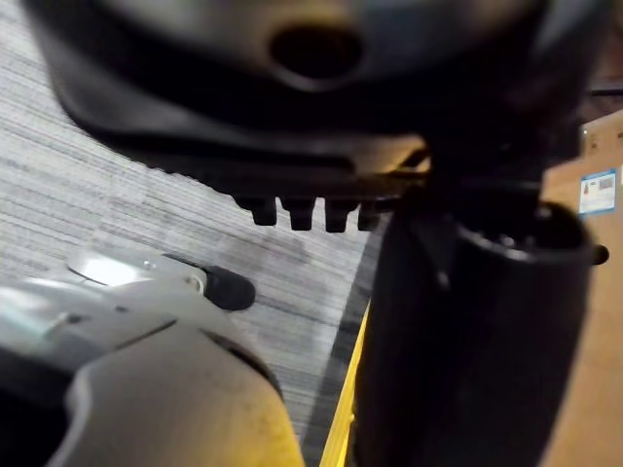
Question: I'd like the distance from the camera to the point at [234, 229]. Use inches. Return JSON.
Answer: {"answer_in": 22.2}

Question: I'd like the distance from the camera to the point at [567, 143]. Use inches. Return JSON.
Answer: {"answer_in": 2.0}

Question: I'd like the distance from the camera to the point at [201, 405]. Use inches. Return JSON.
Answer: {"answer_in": 2.7}

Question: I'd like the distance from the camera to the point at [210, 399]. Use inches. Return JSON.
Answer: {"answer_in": 2.8}

